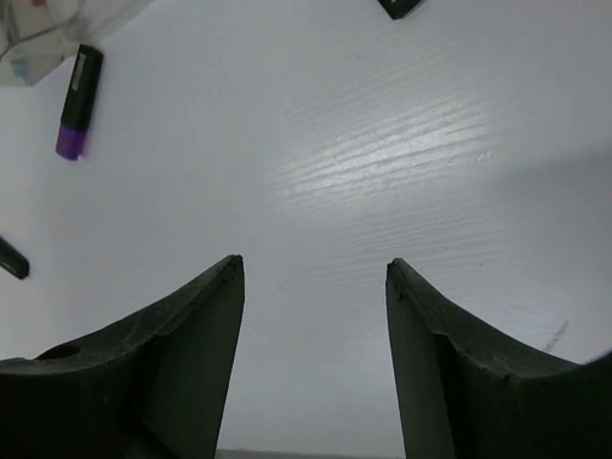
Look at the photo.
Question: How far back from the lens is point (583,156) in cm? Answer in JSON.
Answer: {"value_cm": 23.2}

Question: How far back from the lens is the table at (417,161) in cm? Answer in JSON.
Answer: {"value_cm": 28.1}

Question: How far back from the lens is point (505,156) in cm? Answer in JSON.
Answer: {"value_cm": 25.3}

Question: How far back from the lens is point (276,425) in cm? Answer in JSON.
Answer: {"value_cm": 39.8}

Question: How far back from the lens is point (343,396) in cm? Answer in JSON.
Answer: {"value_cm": 35.3}

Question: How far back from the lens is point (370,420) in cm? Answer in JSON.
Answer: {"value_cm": 34.5}

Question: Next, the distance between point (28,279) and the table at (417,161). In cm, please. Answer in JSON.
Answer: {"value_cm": 49.0}

